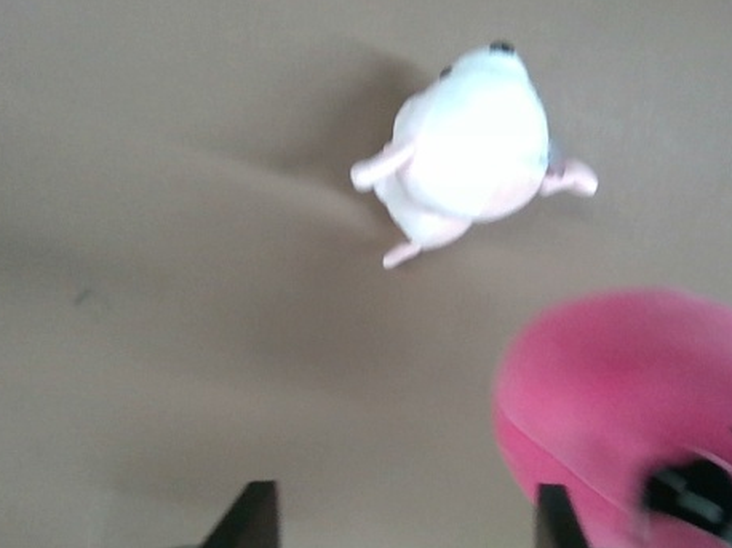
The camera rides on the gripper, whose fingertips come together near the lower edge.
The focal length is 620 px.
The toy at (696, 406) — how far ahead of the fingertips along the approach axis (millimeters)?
The forward offset of the toy at (696, 406) from the gripper's fingertips along the approach axis is 140 mm.
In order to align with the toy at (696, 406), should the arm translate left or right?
The toy at (696, 406) lies to the gripper's right.
